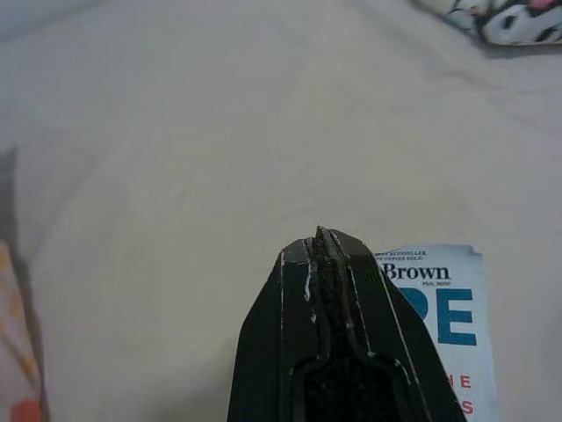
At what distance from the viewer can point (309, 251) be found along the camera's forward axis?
0.272ft

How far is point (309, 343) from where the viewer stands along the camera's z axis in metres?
0.061

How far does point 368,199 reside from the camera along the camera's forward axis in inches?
9.36

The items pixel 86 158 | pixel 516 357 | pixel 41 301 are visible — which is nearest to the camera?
pixel 516 357

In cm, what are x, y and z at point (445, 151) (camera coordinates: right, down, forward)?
(11.5, -4.4, 24.7)

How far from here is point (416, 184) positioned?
0.778 feet

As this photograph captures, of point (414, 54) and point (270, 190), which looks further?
point (414, 54)

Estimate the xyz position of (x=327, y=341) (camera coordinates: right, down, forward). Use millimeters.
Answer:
(7, 23, 62)

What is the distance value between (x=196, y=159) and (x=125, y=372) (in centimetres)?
15.1

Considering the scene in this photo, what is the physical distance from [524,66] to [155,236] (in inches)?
13.00

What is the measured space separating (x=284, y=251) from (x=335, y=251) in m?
0.014

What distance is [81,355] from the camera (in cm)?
19.7

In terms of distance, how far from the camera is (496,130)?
253 millimetres

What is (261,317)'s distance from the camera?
6.8 cm

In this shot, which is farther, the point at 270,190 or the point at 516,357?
the point at 270,190

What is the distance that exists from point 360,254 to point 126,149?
0.822 ft

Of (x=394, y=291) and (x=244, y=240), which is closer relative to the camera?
(x=394, y=291)

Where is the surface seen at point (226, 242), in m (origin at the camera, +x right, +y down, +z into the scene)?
(-0.039, 0.020, 0.229)

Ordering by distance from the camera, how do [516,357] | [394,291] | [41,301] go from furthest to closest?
[41,301] → [516,357] → [394,291]

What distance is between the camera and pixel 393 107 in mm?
278

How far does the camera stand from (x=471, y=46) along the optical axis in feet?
1.018

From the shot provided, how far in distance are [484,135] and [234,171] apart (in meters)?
0.186

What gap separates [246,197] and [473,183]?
156mm
